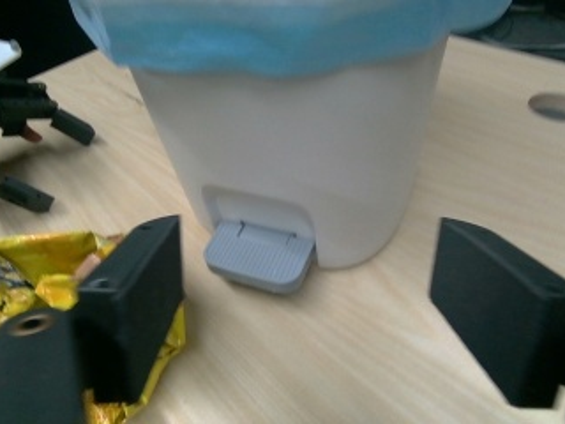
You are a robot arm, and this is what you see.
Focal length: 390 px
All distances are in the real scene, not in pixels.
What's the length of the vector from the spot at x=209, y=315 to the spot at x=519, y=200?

9.7 inches

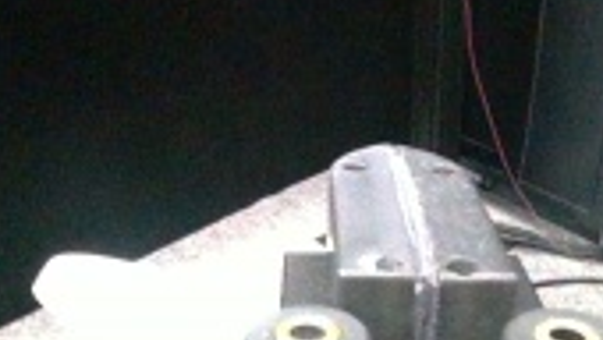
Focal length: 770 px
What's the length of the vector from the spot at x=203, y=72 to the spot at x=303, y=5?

9.1 inches

